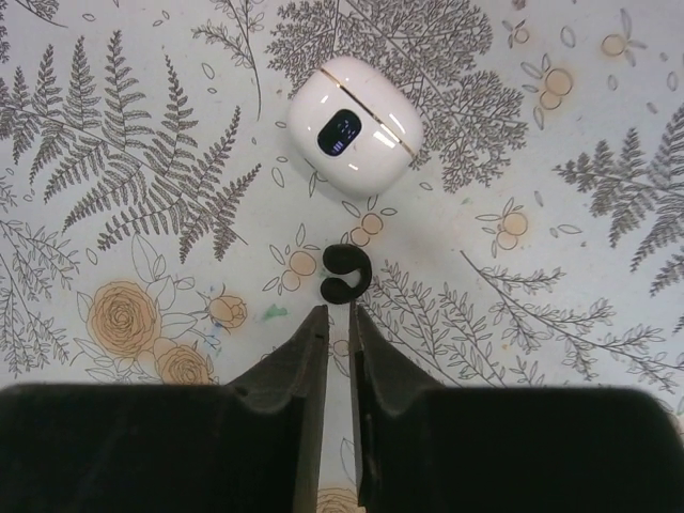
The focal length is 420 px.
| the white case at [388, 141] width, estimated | 5.2 cm |
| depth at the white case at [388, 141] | 16.2 cm |
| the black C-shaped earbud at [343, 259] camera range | 18.8 cm |
